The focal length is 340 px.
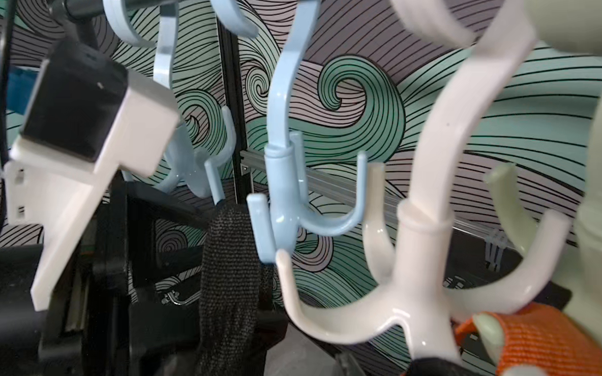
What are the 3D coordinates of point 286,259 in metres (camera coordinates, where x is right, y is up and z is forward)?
(-0.007, -0.026, 0.136)

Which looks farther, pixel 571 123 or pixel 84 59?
pixel 571 123

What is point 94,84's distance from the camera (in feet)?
0.349

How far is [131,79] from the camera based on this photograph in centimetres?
11.5

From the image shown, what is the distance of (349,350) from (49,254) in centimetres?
77.3

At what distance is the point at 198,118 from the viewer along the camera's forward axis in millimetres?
737

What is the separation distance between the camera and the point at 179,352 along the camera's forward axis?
13.6cm

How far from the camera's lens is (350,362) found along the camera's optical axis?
0.303 ft

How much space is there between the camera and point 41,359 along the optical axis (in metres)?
0.116

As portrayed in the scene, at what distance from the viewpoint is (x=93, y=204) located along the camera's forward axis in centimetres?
12.2

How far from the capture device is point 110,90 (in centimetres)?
10.9

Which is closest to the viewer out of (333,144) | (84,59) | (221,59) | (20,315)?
(84,59)

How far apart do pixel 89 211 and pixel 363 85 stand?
51.9cm

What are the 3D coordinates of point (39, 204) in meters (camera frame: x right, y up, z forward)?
(-0.105, -0.006, 0.124)

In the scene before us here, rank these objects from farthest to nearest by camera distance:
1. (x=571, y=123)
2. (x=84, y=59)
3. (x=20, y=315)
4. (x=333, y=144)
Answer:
(x=333, y=144) → (x=571, y=123) → (x=20, y=315) → (x=84, y=59)

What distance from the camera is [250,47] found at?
713 millimetres

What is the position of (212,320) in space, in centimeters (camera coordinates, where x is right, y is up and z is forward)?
(-3.8, -5.2, 14.2)

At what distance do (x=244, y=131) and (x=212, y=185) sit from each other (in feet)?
2.041

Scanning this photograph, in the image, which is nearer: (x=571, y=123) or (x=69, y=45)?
(x=69, y=45)

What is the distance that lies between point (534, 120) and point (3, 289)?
0.525 m

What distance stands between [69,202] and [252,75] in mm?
655

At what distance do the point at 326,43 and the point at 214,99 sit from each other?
29.1cm
